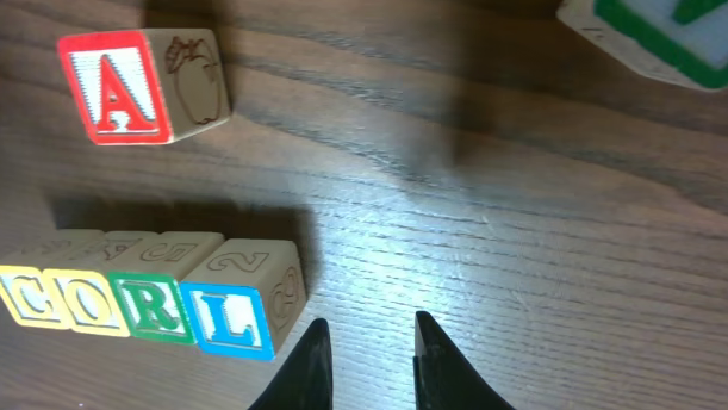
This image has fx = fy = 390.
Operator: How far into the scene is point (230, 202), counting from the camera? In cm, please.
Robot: 14.5 centimeters
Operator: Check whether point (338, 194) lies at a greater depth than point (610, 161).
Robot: yes
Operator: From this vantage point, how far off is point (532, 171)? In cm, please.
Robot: 11.4 centimeters
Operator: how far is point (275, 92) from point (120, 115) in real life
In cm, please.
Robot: 4.4 centimeters
